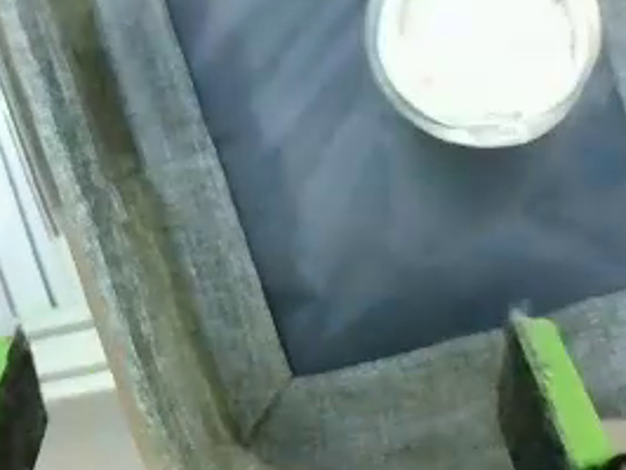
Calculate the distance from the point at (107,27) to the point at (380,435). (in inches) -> I get 7.8 in.
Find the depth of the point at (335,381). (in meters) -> Looks like 0.351 m.
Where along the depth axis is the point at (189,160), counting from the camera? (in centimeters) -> Roughly 33.5 cm.
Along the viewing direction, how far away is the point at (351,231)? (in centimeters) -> 34.0 cm from the camera.
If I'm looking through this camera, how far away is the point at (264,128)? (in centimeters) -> Looks like 33.4 cm.
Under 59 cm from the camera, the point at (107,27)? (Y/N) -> Y
